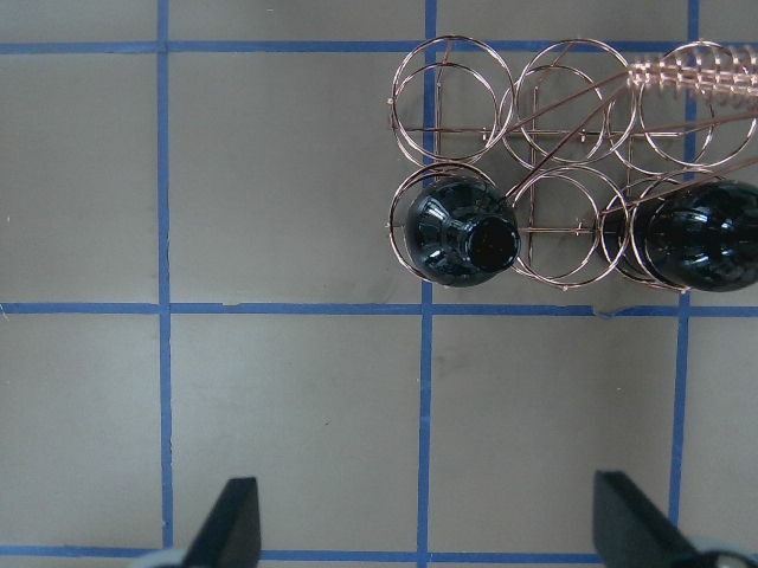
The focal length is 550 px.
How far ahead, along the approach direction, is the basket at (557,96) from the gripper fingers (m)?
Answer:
About 0.36 m.
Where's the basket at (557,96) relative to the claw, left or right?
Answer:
Right!
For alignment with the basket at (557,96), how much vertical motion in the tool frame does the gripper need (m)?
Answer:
Moving 0.19 m up aligns it.
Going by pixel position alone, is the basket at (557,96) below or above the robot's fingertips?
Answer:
The basket at (557,96) appears above the robot's fingertips in the photo.
